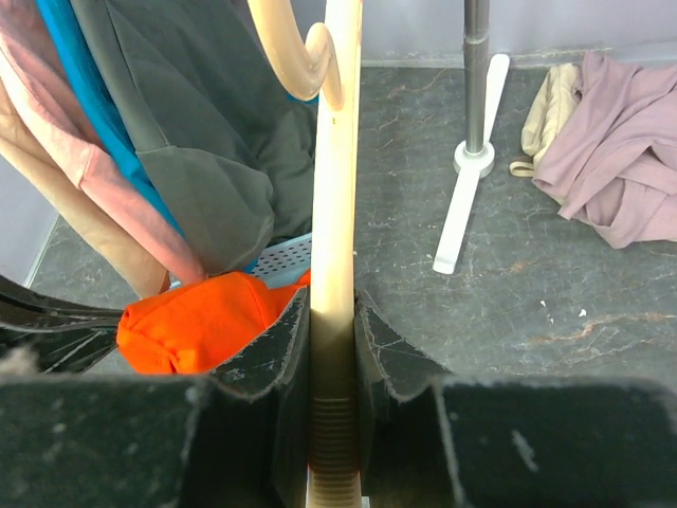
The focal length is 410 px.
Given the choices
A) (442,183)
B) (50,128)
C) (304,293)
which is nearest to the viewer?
(304,293)

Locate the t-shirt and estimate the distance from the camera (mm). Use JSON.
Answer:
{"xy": [195, 323], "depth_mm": 353}

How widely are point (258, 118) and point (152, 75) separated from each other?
0.869 ft

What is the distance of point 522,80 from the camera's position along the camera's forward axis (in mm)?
652

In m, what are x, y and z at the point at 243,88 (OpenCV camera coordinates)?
(-0.121, -0.214, 0.527)

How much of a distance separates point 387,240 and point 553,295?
0.236 metres

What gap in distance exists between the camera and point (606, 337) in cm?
50.8

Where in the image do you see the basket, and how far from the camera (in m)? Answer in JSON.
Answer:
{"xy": [277, 259], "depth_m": 0.599}

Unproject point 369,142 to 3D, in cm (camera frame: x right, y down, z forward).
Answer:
(5.2, -18.7, 68.4)

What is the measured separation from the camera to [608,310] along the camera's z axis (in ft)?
1.697

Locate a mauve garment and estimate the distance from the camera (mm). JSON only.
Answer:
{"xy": [614, 148], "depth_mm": 497}

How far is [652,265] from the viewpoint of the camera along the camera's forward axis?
52.1cm

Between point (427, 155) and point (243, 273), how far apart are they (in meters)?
0.373

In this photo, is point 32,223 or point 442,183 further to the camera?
point 32,223

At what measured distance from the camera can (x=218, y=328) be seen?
1.210ft

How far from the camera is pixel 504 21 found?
1.981 feet

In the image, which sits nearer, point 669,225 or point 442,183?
point 669,225

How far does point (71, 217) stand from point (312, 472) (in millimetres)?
327

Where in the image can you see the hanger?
[336, 180]

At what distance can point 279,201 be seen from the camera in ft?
2.027

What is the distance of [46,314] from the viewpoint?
0.978 feet
